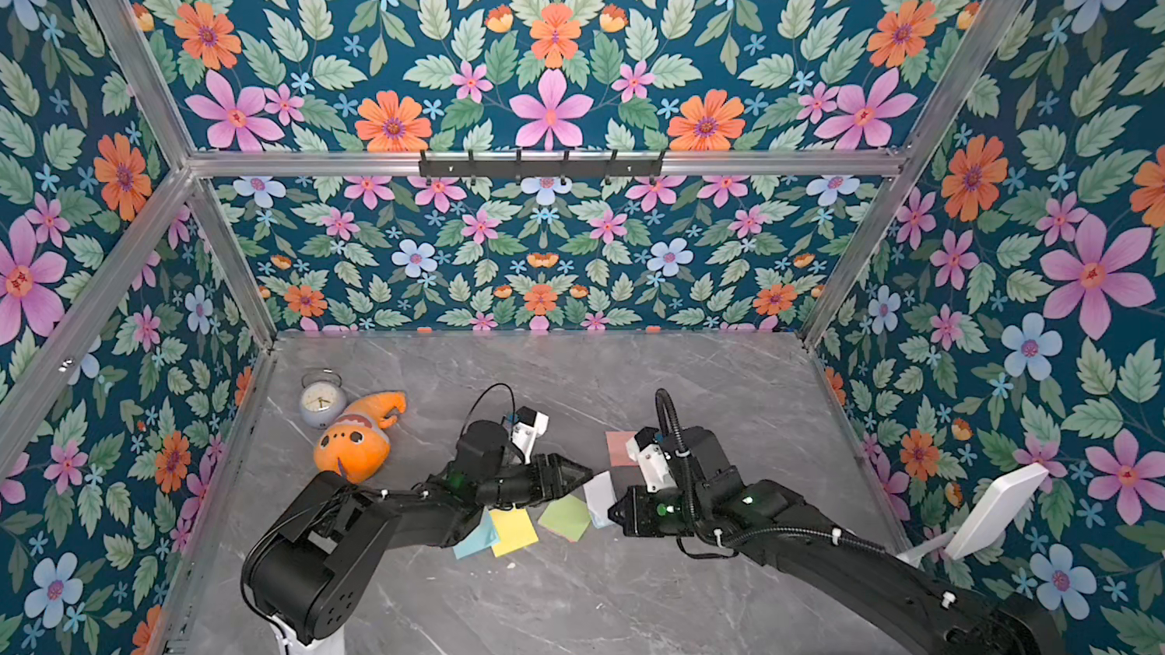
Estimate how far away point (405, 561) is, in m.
0.92
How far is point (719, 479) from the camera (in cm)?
65.4
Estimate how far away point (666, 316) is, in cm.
123.4
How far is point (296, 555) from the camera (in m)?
0.51
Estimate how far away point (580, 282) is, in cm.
117.1
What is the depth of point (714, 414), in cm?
110.0
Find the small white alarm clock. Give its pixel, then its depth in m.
(324, 401), 1.064 m
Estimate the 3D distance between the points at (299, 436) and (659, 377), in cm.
71.2
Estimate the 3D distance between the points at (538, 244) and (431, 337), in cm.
31.0
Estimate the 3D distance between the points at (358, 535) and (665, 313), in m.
0.91
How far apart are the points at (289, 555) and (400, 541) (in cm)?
12.3
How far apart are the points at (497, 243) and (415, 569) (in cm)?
61.0
